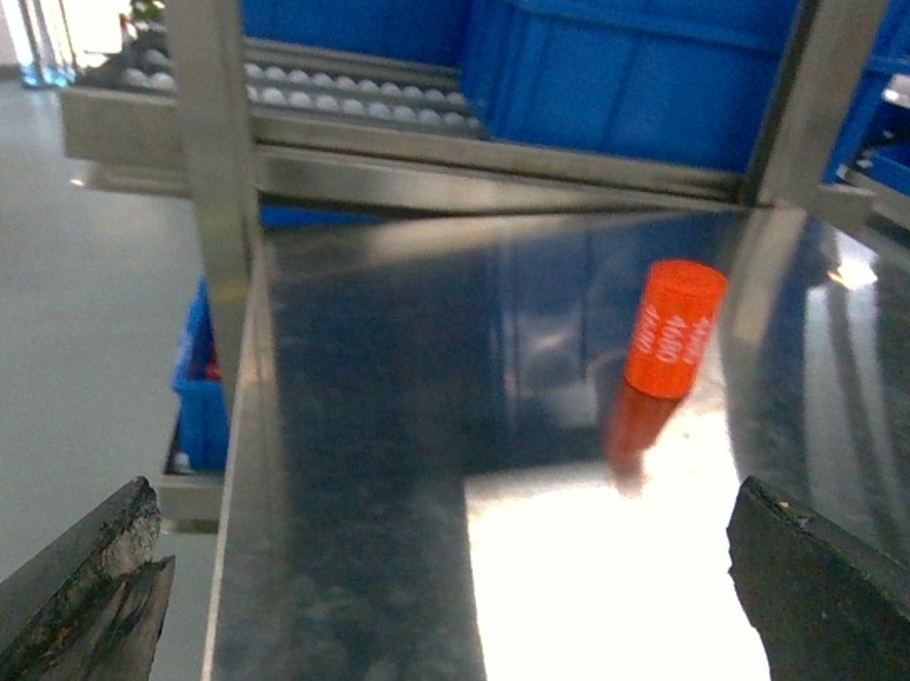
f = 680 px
| physical length of the capacitor (cm) | 9.4 |
| the capacitor real width (cm) | 4.5 |
